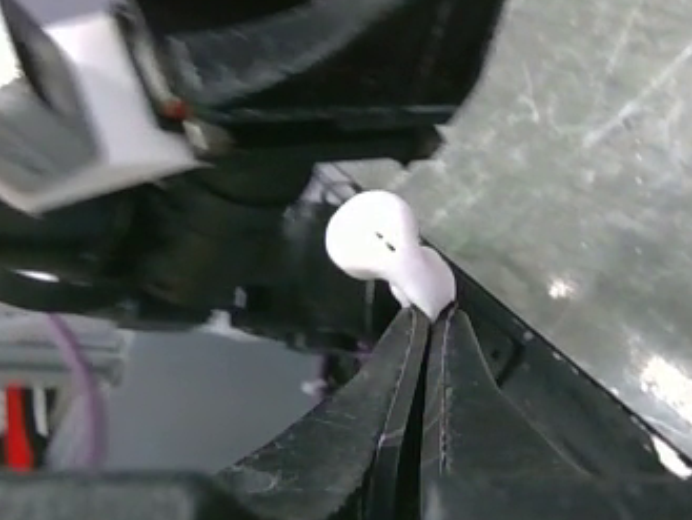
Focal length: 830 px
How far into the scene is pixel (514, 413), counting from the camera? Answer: 93 millimetres.
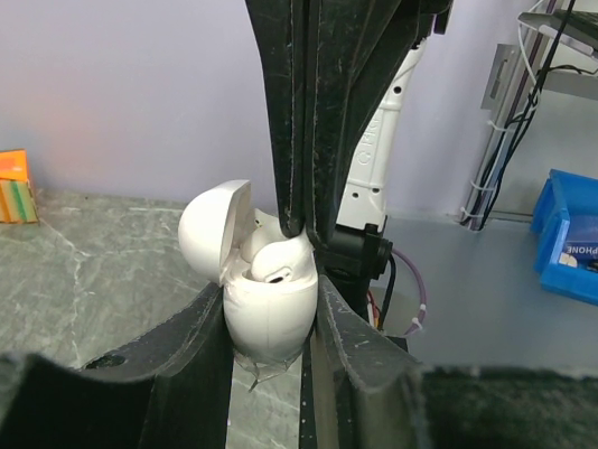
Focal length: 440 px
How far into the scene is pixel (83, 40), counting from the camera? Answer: 692 millimetres.
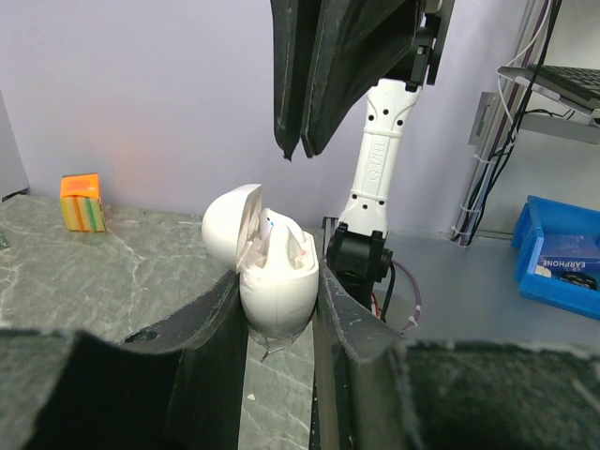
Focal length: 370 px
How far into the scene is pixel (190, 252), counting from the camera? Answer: 685 millimetres.
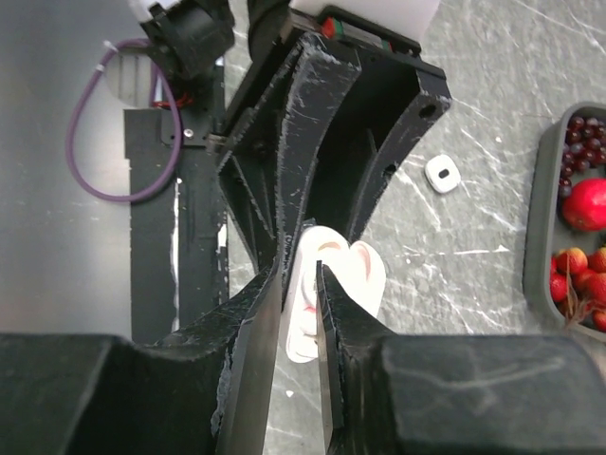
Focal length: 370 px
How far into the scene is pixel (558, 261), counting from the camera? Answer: 545 millimetres.
